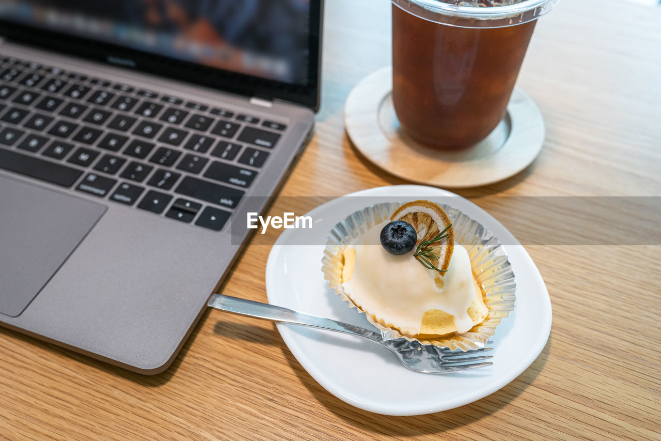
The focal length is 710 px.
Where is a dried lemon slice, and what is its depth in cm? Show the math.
Pixel: (429, 233)
Opposite edges: (413, 200), (446, 270)
Apparent size = √((446 − 413)² + (270 − 200)²) = 77 px
Physical size ≈ 4.2 cm
Distance from the camera = focal length × physical size / apparent size = 710 × 4.2 / 77 = 38.7 cm
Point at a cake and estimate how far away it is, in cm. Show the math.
Pixel: (413, 275)
Opposite edges: (361, 235), (479, 322)
Apparent size = √((479 − 361)² + (322 − 235)²) = 147 px
Physical size ≈ 8.1 cm
Distance from the camera = focal length × physical size / apparent size = 710 × 8.1 / 147 = 39.1 cm
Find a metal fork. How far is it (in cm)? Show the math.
Pixel: (396, 346)
Opposite edges: (210, 298), (491, 363)
Apparent size = √((491 − 210)² + (363 − 298)²) = 288 px
Physical size ≈ 15.6 cm
Distance from the camera = focal length × physical size / apparent size = 710 × 15.6 / 288 = 38.5 cm
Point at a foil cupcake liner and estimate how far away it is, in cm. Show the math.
Pixel: (481, 264)
Opposite edges: (327, 238), (515, 297)
Apparent size = √((515 − 327)² + (297 − 238)²) = 197 px
Physical size ≈ 11.5 cm
Distance from the camera = focal length × physical size / apparent size = 710 × 11.5 / 197 = 41.4 cm
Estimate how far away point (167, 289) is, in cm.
40.3
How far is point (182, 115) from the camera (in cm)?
50.7
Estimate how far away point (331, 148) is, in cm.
51.6
